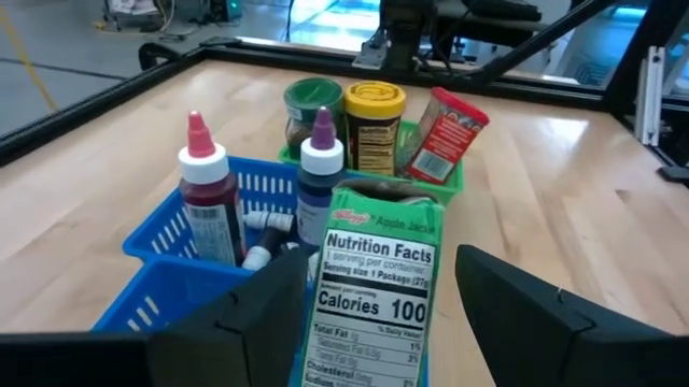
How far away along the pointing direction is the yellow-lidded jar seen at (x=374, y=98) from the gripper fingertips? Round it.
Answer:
7 inches
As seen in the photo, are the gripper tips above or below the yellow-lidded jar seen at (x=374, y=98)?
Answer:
below
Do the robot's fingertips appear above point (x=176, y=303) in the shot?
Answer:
yes
